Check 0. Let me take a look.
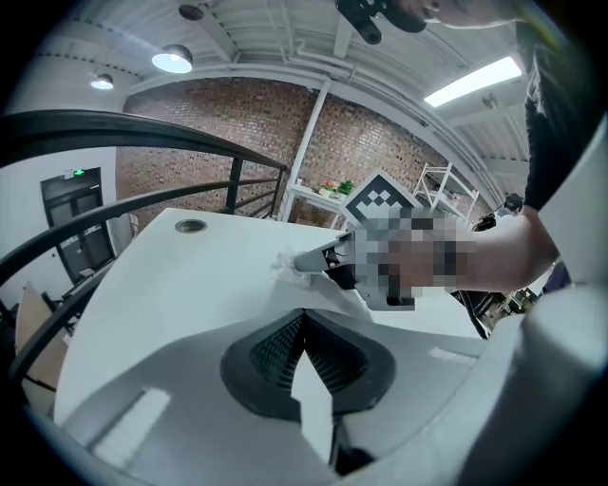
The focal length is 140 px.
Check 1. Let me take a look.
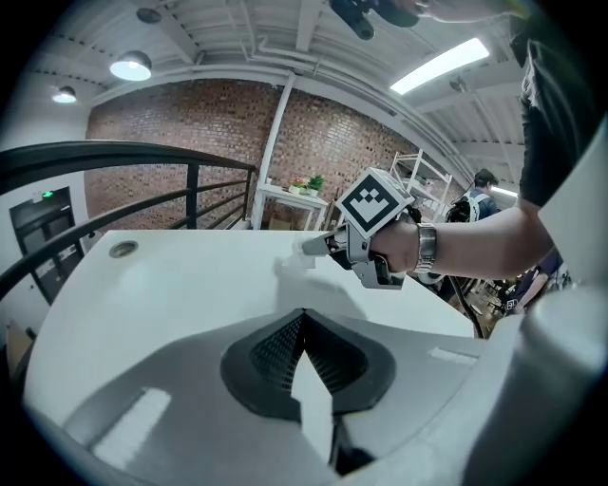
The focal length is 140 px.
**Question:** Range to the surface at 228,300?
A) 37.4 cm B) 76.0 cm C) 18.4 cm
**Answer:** C)

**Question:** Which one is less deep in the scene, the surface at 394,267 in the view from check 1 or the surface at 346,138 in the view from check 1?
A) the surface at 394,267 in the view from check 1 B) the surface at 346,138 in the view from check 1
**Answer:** A)

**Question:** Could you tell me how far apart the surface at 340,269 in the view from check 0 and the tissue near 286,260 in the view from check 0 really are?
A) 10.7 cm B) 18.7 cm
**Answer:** A)

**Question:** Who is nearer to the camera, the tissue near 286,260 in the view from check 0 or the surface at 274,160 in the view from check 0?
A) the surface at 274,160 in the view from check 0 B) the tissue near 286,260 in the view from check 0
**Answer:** B)

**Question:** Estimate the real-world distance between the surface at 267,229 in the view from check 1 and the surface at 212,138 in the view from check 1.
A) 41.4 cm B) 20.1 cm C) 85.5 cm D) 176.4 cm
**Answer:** D)

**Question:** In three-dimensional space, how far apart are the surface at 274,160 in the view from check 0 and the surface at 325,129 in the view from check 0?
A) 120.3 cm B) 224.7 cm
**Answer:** A)

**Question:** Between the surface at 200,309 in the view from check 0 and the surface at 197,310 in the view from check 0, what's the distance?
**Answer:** 0.4 cm

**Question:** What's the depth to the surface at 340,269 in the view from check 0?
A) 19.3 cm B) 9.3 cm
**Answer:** A)

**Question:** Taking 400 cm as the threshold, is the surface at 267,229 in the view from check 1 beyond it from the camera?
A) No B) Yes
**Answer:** A)

